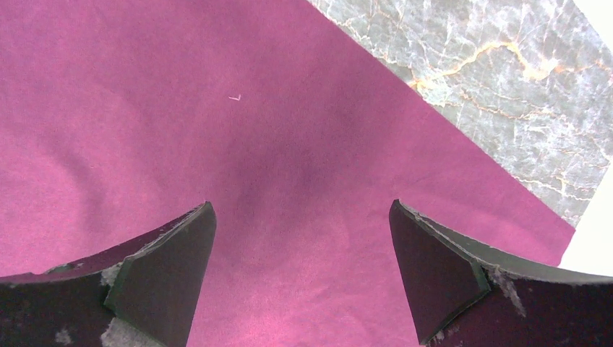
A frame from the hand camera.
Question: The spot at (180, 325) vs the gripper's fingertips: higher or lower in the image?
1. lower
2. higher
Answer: 1

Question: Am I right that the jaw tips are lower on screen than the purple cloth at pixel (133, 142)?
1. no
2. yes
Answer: 2

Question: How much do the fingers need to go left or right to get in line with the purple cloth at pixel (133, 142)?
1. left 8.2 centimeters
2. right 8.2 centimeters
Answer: 1

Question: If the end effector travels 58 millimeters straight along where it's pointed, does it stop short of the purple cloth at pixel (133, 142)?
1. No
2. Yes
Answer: 1

